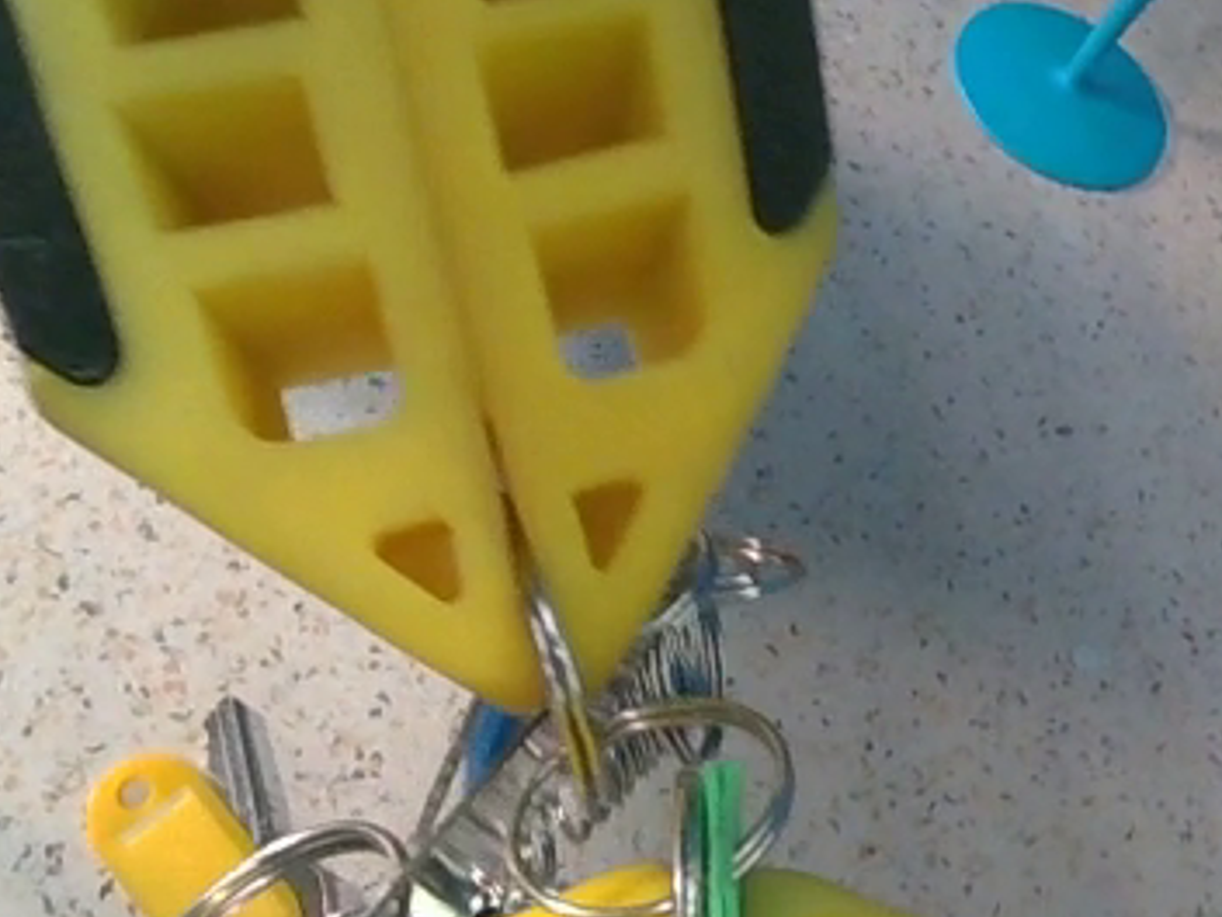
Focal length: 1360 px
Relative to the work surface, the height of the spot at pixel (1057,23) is 0.0 in.
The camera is 10.7 in above the work surface.
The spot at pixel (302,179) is 7.9 in above the work surface.
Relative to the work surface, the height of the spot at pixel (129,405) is 7.7 in.
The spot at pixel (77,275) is 7.9 in above the work surface.
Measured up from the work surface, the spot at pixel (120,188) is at 8.1 in.
